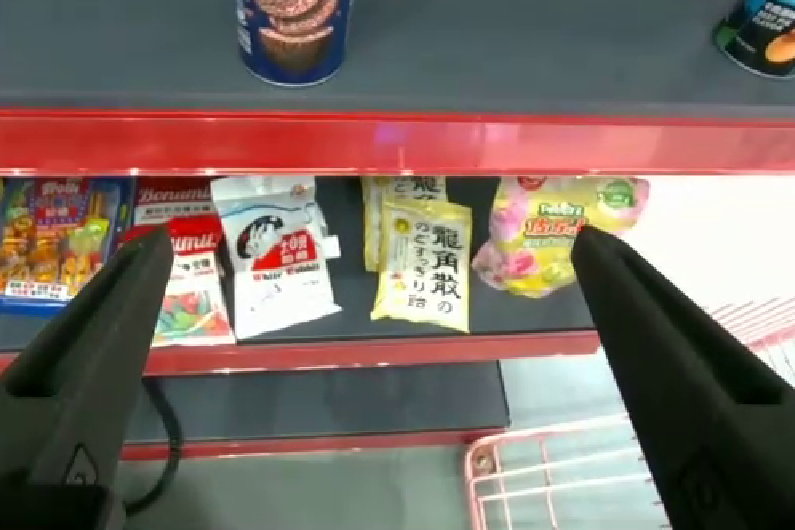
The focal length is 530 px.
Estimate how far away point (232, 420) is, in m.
1.03
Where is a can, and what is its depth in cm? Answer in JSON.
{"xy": [290, 5], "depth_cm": 27.4}
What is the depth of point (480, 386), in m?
1.07
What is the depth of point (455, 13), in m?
0.38
